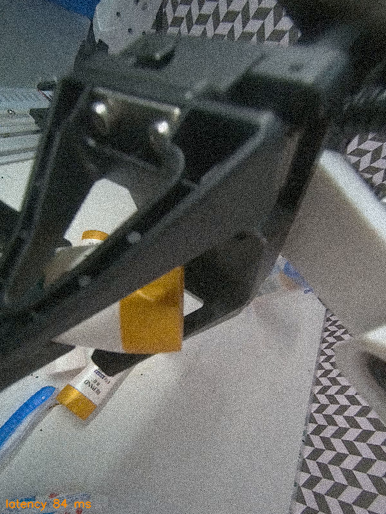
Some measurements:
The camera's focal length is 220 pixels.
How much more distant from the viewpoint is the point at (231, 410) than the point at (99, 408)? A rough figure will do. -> 10 centimeters
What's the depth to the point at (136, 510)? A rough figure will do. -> 21 centimeters
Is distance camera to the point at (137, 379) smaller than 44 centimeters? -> yes
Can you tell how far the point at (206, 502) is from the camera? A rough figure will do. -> 26 centimeters
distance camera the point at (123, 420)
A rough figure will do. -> 25 centimeters
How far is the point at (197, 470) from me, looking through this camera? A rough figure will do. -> 27 centimeters
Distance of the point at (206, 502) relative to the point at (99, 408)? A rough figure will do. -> 20 centimeters
